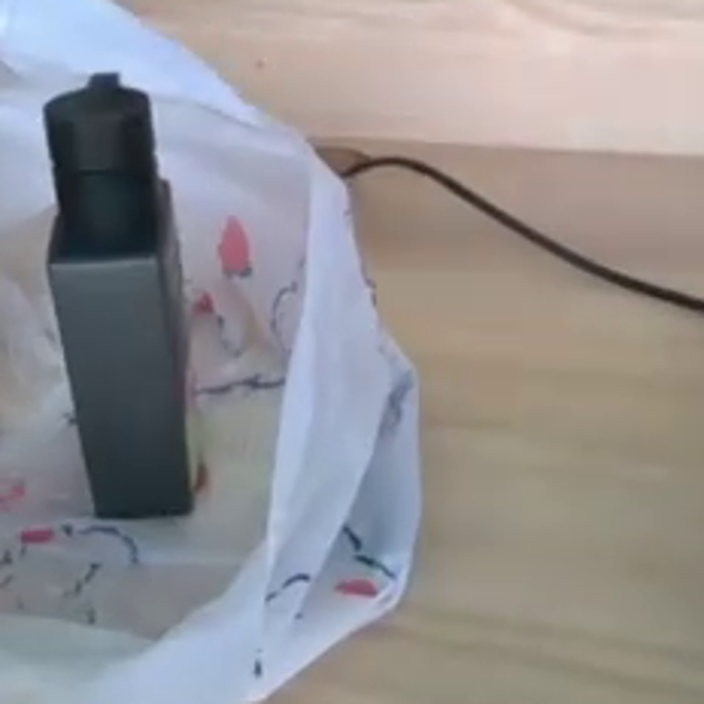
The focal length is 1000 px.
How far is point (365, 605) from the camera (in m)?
0.28
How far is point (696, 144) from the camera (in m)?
0.54
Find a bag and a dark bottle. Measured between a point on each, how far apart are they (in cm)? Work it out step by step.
Bag: at (92, 632), depth ≈ 28.5 cm
Dark bottle: at (113, 235), depth ≈ 26.2 cm
Difference in the image plane ≈ 11.1 cm
Depth difference = 28.5 - 26.2 = 2.3 cm
Straight-line distance = √(difference in the image plane² + depth difference²) = √(11.1² + 2.3²) = 11.3 cm
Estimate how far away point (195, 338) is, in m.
0.41
